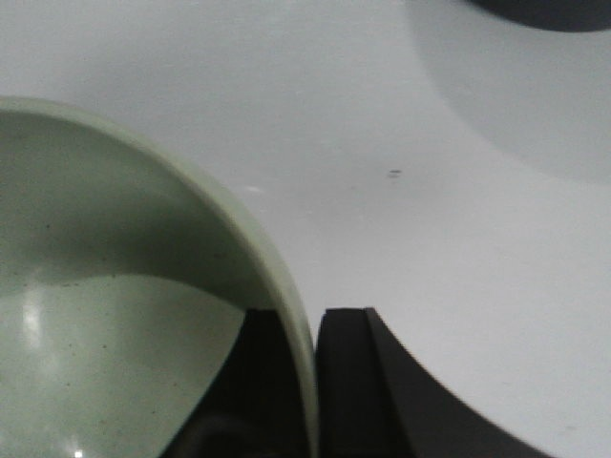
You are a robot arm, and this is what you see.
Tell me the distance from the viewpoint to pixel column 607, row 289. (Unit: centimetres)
roughly 21.9 centimetres
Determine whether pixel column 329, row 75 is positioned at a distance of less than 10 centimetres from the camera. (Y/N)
N
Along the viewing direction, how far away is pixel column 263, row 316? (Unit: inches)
roughly 4.3 inches
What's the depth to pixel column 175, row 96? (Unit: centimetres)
roughly 22.8 centimetres
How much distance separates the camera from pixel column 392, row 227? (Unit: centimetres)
roughly 22.3 centimetres
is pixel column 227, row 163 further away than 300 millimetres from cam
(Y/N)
N
